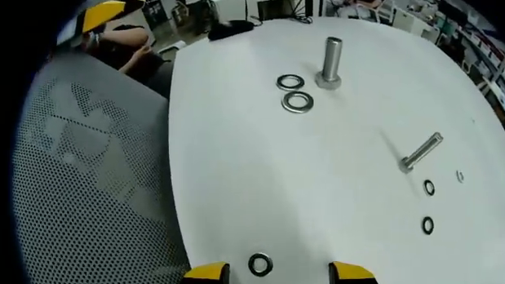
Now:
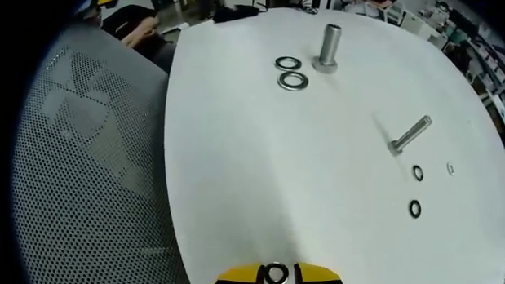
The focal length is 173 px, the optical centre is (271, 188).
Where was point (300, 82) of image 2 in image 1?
[305, 102]
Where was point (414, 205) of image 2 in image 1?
[427, 221]
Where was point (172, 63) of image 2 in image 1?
[171, 87]
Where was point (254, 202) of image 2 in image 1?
[266, 236]
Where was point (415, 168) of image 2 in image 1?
[426, 183]
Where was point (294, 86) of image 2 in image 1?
[300, 108]
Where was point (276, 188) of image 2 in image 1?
[288, 220]
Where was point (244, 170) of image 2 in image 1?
[254, 202]
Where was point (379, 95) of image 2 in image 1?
[385, 108]
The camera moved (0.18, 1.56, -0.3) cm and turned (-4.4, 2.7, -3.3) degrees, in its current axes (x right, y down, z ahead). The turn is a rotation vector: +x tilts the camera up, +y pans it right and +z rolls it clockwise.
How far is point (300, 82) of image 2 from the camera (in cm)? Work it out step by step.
In image 1: (305, 102)
Lens distortion: too large to triangulate
Depth by eye: about 17.4 cm
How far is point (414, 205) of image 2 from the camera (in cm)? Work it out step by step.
In image 1: (427, 221)
Lens distortion: too large to triangulate
Depth by eye: about 13.3 cm
